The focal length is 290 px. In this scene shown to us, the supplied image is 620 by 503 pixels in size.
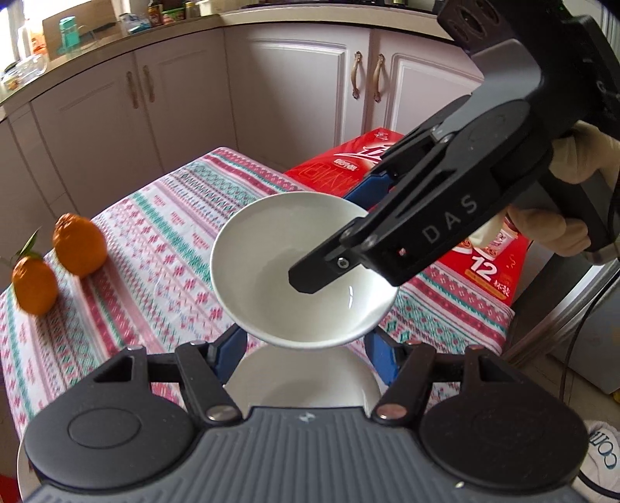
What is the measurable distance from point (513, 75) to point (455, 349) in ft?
0.864

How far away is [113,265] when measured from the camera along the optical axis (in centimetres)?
33.9

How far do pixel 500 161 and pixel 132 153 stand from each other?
3.619 ft

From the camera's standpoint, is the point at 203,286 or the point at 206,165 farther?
the point at 206,165

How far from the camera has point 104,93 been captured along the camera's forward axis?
0.638m

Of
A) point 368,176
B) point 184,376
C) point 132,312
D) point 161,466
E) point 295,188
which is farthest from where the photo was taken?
point 295,188

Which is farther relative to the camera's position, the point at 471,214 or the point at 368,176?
the point at 368,176

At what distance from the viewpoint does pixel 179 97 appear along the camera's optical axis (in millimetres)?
879

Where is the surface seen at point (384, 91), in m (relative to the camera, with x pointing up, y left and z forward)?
(0.456, -0.211, 0.667)

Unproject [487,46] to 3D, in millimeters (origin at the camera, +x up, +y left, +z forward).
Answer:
(107, -90, 92)

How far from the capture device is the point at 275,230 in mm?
191

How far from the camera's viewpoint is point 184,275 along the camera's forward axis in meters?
0.333

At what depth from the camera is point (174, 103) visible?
878 mm

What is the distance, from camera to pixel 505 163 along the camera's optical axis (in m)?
0.070

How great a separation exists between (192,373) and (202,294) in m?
0.254

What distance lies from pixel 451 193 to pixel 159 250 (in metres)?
0.375

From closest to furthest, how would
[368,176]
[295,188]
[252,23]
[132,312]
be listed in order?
[368,176] → [132,312] → [295,188] → [252,23]

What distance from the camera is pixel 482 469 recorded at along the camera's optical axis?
0.036 m

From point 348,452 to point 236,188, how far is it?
44.6 centimetres

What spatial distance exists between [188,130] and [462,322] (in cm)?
112.3

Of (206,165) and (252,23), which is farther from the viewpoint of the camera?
(252,23)

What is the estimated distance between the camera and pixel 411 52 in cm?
54.3

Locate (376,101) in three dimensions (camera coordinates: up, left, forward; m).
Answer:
(0.443, -0.194, 0.706)
